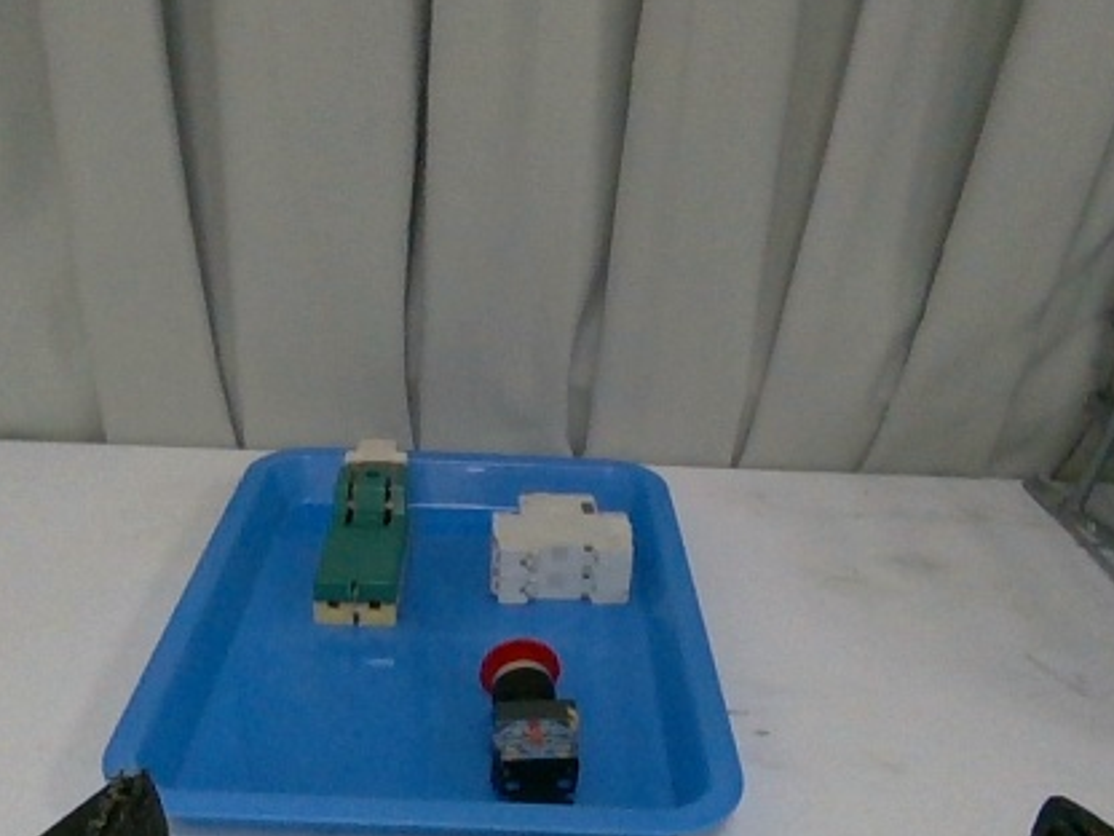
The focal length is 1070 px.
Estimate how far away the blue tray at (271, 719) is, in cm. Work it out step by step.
True size ≈ 25.8 cm
Edge pixels: (164, 632), (710, 655)
Apparent size = √((710 - 164)² + (655 - 632)²) = 546 px
Distance from the camera = focal length · true size / apparent size = 1070 · 25.8 / 546 = 50.6 cm
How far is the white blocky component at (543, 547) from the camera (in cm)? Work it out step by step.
True size ≈ 7.7 cm
Edge pixels: (494, 547), (633, 547)
Apparent size = 633 - 494 = 139 px
Distance from the camera = focal length · true size / apparent size = 1070 · 7.7 / 139 = 59.3 cm
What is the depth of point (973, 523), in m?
0.700
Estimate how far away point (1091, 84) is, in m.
0.576
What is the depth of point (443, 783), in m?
0.474
